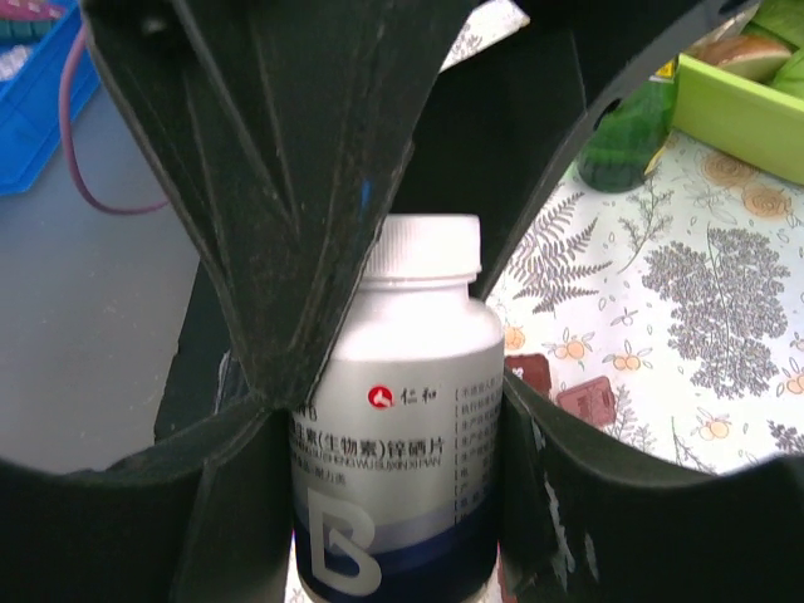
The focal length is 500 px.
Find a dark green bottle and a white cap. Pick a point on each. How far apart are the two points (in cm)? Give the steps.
Dark green bottle: at (621, 156), depth: about 36.4 cm
White cap: at (420, 248), depth: about 9.4 cm
Difference in the image plane: about 18.8 cm
Depth difference = 36.4 - 9.4 = 27.0 cm
Straight-line distance = sqrt(difference in the image plane^2 + depth difference^2) = sqrt(18.8^2 + 27.0^2) = 32.9 cm
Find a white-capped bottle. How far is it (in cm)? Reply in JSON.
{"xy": [395, 439], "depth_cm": 9.4}
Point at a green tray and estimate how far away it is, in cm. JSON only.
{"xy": [749, 119], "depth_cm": 33.3}
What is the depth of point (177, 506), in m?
0.061
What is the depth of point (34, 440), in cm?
42.0
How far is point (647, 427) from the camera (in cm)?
30.1
